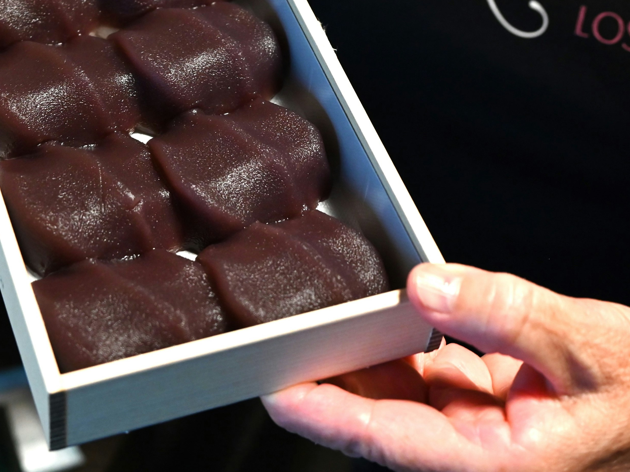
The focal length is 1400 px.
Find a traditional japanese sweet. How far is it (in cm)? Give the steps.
Position in the image: (126, 308)
Edge pixels: (44, 318), (214, 296)
Size in the image = √((214 − 44)² + (318 − 296)²) = 171 px
True size ≈ 5.2 cm
Depth = focal length × true size / size in the image = 1400 × 5.2 / 171 = 42.6 cm
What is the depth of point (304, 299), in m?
0.43
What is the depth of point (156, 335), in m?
0.42
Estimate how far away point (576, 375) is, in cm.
42.0
